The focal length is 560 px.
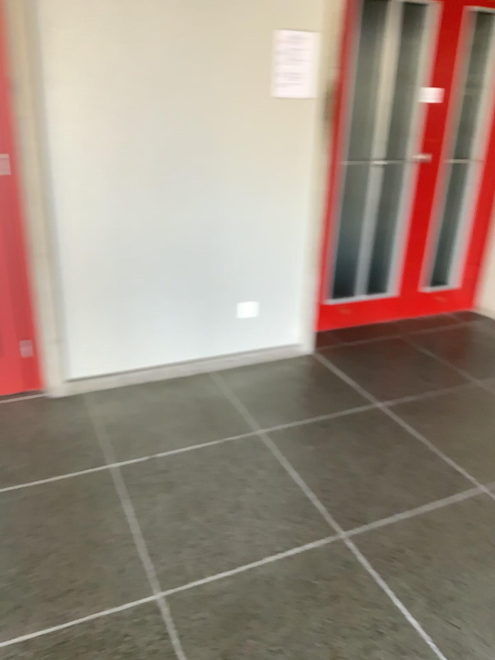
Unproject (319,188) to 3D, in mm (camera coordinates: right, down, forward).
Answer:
(379, -745, 2955)

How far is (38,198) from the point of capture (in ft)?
7.89

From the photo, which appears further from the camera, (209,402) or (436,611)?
(209,402)

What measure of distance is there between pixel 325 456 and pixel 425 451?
460 mm

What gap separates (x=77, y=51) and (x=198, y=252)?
1.04m

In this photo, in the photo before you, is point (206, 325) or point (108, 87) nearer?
point (108, 87)

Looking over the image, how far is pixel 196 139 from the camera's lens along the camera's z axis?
2.62 m

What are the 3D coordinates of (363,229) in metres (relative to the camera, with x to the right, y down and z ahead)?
(0.73, -0.62, 3.52)

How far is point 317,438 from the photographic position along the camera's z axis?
254 centimetres

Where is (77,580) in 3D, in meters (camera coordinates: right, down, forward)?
(-0.54, 0.80, 1.76)

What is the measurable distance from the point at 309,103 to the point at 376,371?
59.0 inches

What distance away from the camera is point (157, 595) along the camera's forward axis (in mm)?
1709

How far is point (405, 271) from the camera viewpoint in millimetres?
3750

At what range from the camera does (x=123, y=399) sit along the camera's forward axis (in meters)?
2.78

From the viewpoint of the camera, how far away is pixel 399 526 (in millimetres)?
2031

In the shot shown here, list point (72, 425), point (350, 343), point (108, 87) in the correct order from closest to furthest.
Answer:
point (108, 87) → point (72, 425) → point (350, 343)

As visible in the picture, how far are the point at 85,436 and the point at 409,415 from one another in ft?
5.10

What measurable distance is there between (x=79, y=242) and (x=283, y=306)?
1183 millimetres

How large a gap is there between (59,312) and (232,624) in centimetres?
162

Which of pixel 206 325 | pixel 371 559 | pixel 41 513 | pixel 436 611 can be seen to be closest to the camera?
pixel 436 611

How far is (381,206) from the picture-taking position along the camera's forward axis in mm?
3525

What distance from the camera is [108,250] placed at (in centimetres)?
265

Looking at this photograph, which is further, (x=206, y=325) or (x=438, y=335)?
(x=438, y=335)
